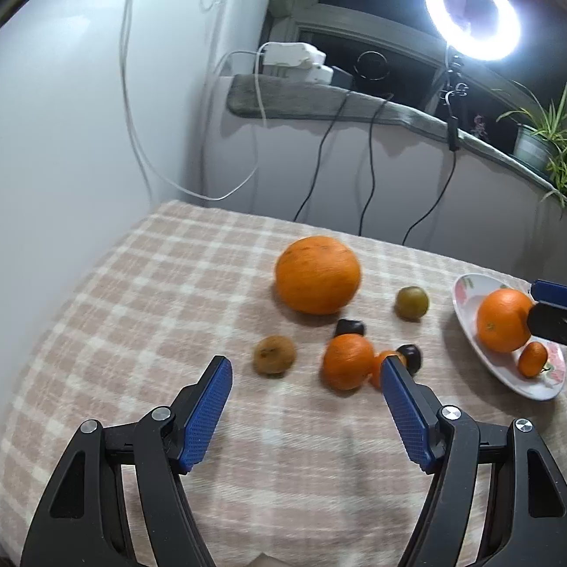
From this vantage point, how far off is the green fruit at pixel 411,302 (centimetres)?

23.8

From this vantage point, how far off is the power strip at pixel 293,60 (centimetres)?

33.5

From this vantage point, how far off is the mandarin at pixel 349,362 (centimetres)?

16.7

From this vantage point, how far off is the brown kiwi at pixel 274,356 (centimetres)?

17.2

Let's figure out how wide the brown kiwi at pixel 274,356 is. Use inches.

1.2

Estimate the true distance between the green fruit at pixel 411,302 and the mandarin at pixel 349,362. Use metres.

0.106

